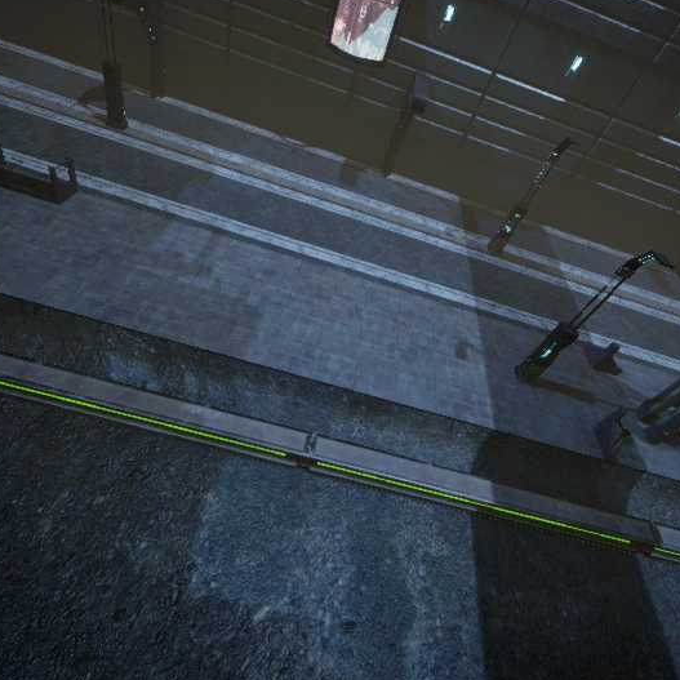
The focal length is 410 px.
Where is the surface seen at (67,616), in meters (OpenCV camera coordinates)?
(-4.93, 4.99, 8.06)

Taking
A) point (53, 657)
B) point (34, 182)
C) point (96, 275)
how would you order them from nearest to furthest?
point (53, 657) < point (96, 275) < point (34, 182)

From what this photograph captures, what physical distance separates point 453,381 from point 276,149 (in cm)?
1446

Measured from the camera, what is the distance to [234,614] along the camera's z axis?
8.68 metres

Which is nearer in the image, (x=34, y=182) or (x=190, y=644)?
(x=190, y=644)

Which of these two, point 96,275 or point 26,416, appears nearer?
point 26,416

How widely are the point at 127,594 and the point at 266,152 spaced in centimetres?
1766

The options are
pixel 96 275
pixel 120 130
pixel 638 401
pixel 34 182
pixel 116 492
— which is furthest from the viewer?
pixel 120 130

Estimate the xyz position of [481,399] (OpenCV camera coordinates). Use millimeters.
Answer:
(4391, 1779, 12690)

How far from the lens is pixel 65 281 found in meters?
11.5

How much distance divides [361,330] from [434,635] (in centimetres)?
787

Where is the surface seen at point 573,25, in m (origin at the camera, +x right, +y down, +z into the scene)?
(9.70, -13.07, 15.93)

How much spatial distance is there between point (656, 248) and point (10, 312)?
29436 mm

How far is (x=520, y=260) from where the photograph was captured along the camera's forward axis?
19.1m

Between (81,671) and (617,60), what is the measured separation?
25.9 m

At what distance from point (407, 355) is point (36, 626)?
10214 millimetres

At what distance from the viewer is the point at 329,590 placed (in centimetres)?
938

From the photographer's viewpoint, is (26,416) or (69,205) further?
(69,205)

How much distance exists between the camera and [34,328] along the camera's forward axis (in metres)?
11.0

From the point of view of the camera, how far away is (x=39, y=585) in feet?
27.0

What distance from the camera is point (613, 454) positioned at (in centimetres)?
1218

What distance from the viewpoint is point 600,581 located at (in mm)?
11107

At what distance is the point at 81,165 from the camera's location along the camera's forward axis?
1497 centimetres
